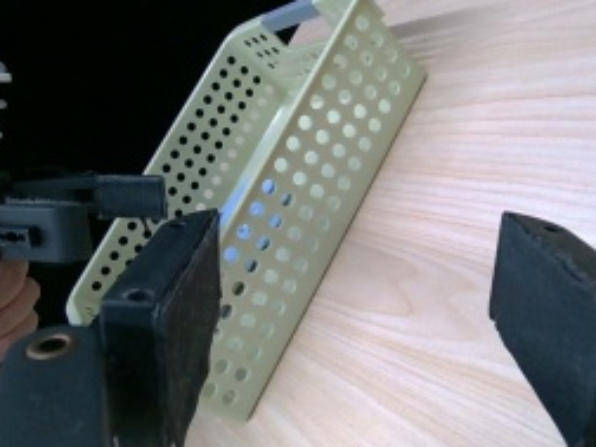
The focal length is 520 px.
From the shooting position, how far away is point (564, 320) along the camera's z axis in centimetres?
7.7

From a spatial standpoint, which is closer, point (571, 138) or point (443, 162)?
point (571, 138)

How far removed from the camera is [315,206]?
0.32 m

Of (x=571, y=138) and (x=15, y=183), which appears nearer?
(x=571, y=138)

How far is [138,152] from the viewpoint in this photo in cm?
102.5

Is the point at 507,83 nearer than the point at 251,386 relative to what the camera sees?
Yes

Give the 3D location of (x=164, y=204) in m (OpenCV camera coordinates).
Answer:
(-0.073, -0.010, 0.282)

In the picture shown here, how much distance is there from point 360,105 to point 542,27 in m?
0.12

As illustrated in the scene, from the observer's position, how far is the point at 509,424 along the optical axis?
8.05 inches

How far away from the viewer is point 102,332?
69mm

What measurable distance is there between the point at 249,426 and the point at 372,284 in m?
0.12

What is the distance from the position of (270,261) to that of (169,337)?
0.792 ft

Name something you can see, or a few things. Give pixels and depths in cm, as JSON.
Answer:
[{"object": "basket", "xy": [303, 126], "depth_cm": 31.1}]

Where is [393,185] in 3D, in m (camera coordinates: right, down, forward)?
(0.062, -0.025, 0.330)

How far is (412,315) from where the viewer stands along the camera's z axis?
26.8 cm

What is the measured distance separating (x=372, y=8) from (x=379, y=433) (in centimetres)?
24.8

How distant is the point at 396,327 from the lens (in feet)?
0.89

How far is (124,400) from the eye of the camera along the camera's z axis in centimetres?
7.1
